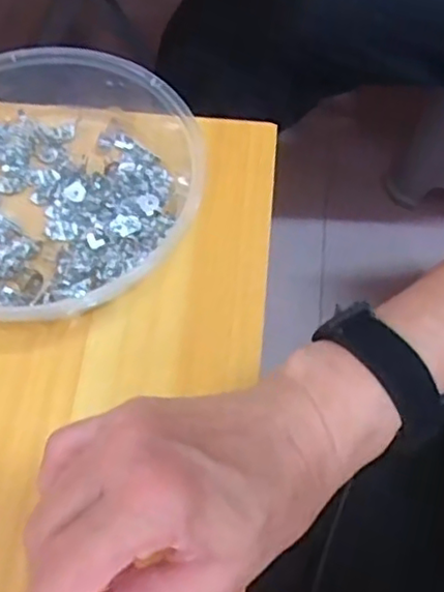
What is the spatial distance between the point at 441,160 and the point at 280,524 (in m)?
0.889

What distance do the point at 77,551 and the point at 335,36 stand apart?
1.828 feet

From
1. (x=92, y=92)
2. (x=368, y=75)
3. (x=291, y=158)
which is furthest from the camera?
(x=291, y=158)

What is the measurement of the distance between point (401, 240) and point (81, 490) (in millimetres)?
790

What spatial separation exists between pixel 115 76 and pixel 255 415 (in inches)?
9.76

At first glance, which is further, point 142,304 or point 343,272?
point 343,272

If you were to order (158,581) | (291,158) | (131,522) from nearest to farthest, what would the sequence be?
(131,522) → (158,581) → (291,158)

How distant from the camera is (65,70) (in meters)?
0.421

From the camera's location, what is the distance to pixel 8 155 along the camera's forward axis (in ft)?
1.408

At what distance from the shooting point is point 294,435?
0.874 ft

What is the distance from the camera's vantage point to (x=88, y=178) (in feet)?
1.359

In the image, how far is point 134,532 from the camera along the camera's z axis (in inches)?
8.98

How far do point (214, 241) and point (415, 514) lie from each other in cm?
20.4

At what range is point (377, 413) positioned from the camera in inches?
10.68

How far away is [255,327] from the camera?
376 mm

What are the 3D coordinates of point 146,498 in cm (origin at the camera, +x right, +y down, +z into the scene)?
(-2.4, 6.4, 22.7)

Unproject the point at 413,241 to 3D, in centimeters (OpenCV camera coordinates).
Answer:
(27.0, -7.8, 95.8)

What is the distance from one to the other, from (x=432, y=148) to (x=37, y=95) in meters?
0.735

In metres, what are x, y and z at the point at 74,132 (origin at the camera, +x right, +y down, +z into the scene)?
(-0.097, -0.107, 0.437)

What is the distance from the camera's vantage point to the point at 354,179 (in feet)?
3.633

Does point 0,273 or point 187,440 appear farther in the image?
point 0,273

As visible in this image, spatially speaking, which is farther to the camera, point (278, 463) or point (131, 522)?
point (278, 463)

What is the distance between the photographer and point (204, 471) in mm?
238
